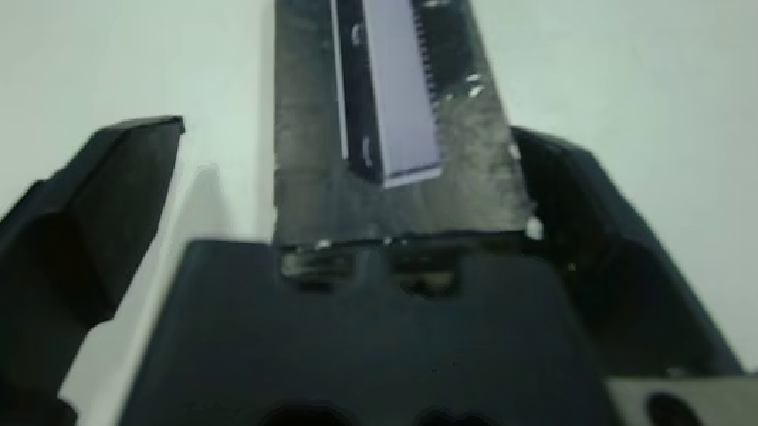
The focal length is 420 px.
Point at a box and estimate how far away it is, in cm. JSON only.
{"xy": [396, 146], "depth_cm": 9.4}
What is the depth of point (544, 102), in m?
0.147
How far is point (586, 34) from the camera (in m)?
0.155
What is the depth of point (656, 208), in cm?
13.1
